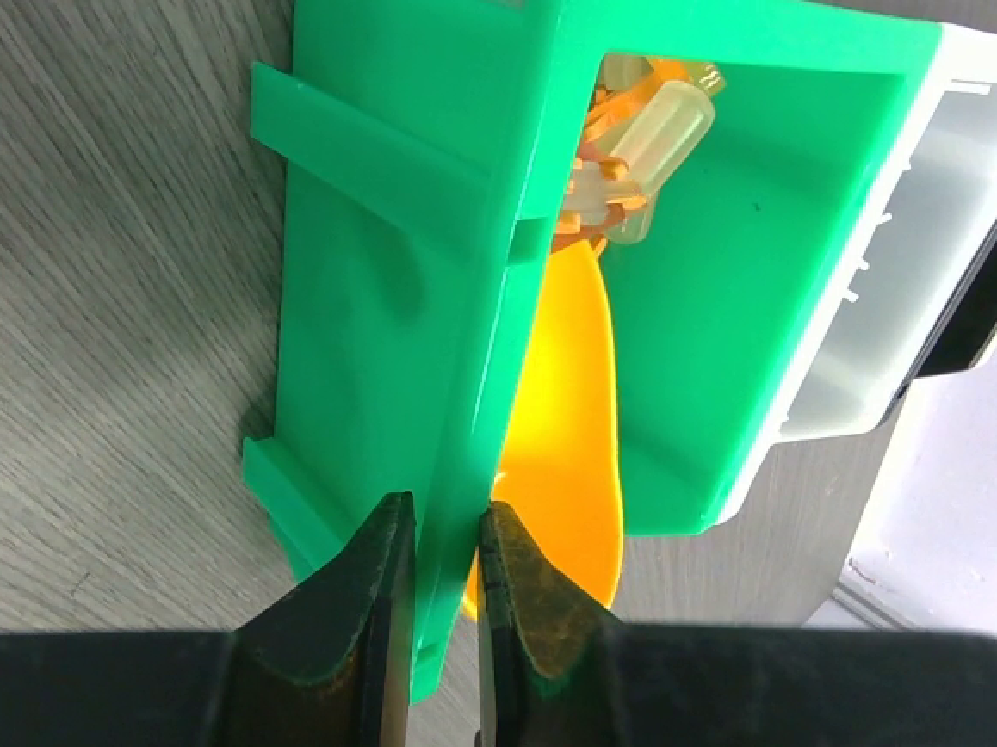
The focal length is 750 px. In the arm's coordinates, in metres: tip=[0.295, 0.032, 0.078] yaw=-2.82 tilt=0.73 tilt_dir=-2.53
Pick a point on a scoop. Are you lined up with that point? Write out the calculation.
Scoop: pixel (569, 432)
Where the gripper would land, going straight down: (333, 415)
Offset right in the image ≈ 0.054 m
Offset up in the image ≈ -0.019 m
Image right, in the arm's axes = (cos(yaw), sin(yaw)) = (cos(-2.82), sin(-2.82)) = (-0.949, -0.316)
Image up, in the arm's axes = (-sin(yaw), cos(yaw)) = (0.316, -0.949)
Move = offset right × image right + offset up × image up = 0.054 × (-0.949, -0.316) + (-0.019) × (0.316, -0.949) = (-0.057, 0.001) m
Target = tip + move = (0.295, 0.032) + (-0.057, 0.001) = (0.238, 0.033) m
Distance to move = √((-0.057)² + 0.001²) = 0.057 m
Lined up (within 0.02 m)? 0.057 ≥ 0.02, so no
